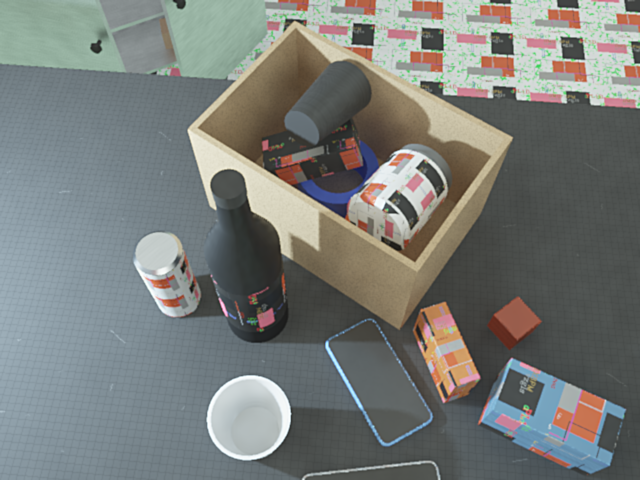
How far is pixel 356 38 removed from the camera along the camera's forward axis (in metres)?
2.092

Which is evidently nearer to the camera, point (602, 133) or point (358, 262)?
point (358, 262)

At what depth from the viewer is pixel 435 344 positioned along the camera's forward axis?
73.6 cm

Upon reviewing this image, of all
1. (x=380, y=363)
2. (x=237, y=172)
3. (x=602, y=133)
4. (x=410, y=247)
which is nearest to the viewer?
(x=237, y=172)

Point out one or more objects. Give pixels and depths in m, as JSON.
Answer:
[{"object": "box", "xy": [445, 352], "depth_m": 0.730}, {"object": "jar", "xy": [401, 195], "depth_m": 0.720}]

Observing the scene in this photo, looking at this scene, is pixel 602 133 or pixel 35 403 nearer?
pixel 35 403

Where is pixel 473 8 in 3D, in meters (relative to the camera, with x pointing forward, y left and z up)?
(2.150, -0.492, 0.742)

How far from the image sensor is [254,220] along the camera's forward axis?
0.618 m

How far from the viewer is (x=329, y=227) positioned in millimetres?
714

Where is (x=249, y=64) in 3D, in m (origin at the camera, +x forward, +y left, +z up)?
(2.045, 0.215, 0.535)

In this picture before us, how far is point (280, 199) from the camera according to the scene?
73.7cm

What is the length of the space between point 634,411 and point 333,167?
453mm

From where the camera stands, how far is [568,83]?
2.009 metres

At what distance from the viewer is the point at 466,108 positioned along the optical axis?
972 millimetres

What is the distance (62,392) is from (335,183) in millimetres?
429

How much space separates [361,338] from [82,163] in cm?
45.7

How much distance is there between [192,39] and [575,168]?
3.837 ft

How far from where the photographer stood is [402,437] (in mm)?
752
